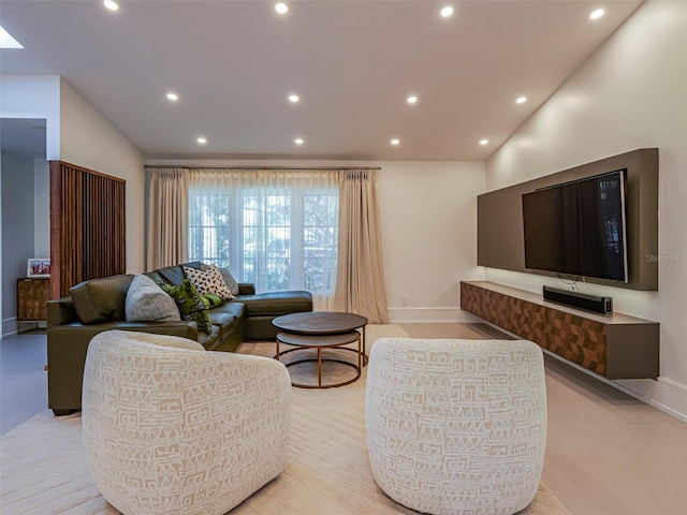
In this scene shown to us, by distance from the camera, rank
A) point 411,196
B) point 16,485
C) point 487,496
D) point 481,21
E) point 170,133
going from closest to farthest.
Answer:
point 487,496 → point 16,485 → point 481,21 → point 170,133 → point 411,196

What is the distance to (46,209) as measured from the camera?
17.3 ft

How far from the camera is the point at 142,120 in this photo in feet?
14.7

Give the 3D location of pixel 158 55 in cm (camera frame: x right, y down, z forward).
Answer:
(-169, -184, 337)

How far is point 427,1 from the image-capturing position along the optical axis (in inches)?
113

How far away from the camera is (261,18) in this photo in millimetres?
3008

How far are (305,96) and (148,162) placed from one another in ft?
9.51

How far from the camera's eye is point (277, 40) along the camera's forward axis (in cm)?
323

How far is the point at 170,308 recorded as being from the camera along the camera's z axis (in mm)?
2777

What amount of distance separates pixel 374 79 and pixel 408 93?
47 centimetres

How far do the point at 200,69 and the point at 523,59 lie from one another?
3072 mm

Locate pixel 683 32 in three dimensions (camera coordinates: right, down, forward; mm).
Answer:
(2334, -1545, 2541)

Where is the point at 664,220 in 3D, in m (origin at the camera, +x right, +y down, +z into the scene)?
(2.35, -0.27, 2.70)

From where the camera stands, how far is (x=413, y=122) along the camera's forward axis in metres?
4.60

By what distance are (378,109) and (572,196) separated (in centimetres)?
225

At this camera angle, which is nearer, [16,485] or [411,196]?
[16,485]

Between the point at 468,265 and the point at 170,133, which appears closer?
the point at 170,133

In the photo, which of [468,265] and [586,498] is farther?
[468,265]

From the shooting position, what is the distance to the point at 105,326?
2584mm

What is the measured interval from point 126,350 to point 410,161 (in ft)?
16.3

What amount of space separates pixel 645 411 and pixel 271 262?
14.9ft

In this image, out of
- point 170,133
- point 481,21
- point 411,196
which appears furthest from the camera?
point 411,196

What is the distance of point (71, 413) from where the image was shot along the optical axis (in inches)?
103
